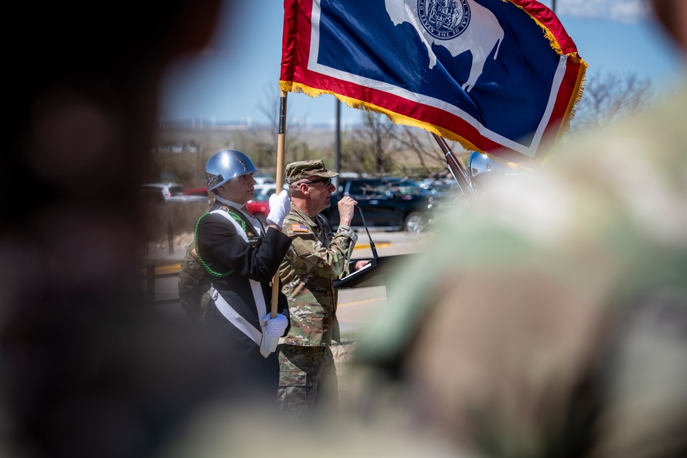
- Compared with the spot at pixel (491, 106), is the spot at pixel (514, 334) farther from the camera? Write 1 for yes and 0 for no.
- 0
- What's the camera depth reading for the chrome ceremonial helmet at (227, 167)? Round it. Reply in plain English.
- In camera coordinates, the chrome ceremonial helmet at (227, 167) has a depth of 4.8 metres.
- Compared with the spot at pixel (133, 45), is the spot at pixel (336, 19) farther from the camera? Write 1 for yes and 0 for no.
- 1
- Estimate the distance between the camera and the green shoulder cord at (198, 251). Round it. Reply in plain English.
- The green shoulder cord at (198, 251) appears at a camera distance of 4.6 metres.
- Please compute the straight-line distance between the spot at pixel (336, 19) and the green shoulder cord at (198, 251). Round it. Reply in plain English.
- As the crow flies, the spot at pixel (336, 19) to the green shoulder cord at (198, 251) is 1.4 metres.
